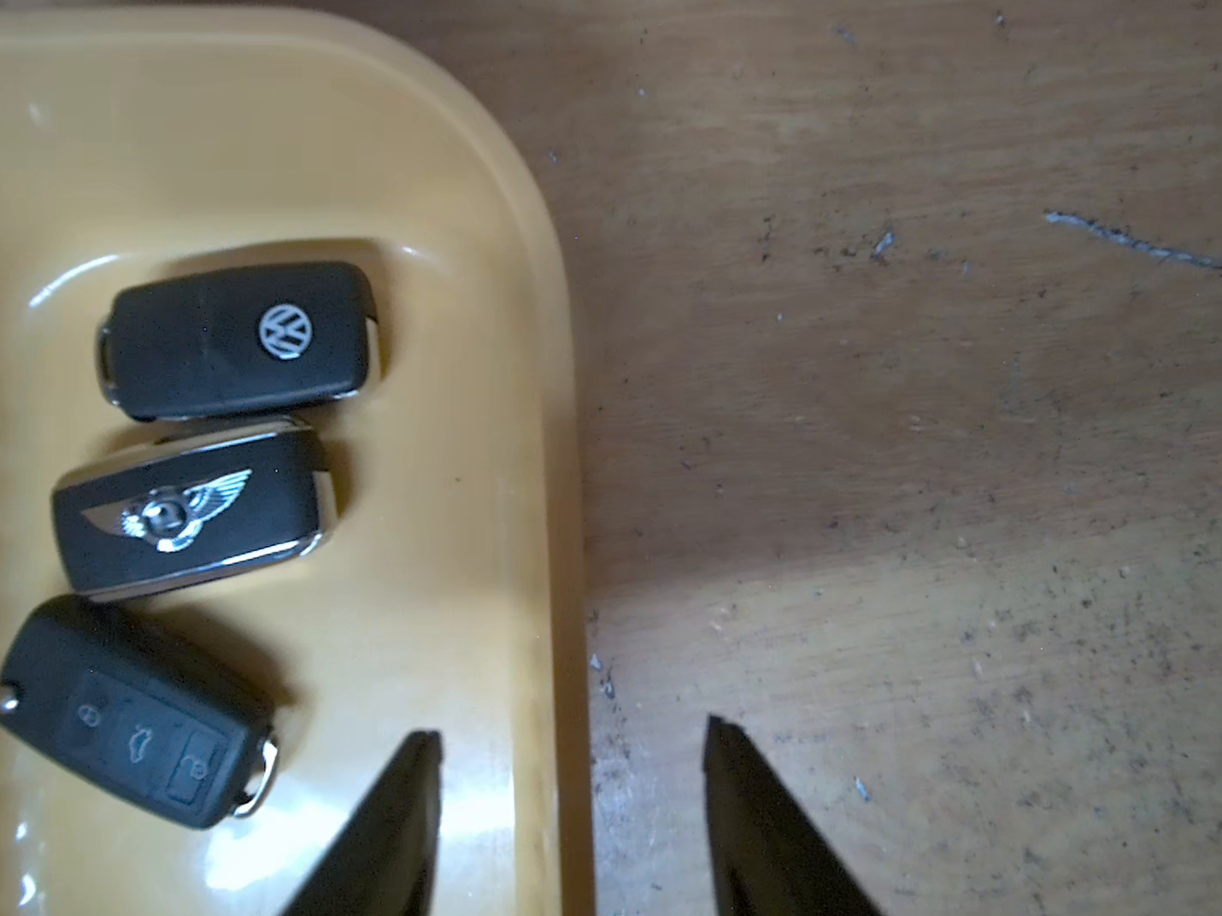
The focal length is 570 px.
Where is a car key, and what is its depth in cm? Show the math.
Pixel: (113, 695)
Opposite edges: (13, 642), (269, 784)
Size in the image = sqrt((269 - 13)^2 + (784 - 642)^2) = 293 px
Actual size: about 6.8 cm
Distance = focal length * actual size / size in the image = 570 * 6.8 / 293 = 13.2 cm
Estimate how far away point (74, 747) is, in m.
0.136
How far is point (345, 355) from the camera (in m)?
0.138
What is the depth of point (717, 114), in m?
0.161
